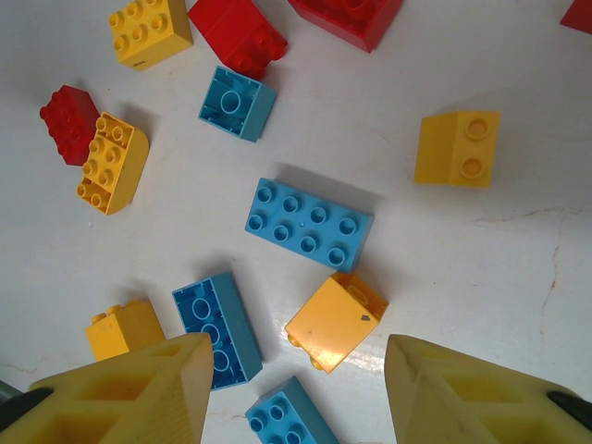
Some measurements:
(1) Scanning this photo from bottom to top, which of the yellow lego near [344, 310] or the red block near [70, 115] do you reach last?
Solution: The red block.
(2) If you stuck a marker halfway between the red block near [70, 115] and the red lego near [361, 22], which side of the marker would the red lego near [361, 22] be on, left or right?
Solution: Right.
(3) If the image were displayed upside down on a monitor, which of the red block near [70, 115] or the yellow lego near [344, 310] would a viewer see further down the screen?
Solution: The red block.
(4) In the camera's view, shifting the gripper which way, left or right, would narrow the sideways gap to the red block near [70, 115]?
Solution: Left.
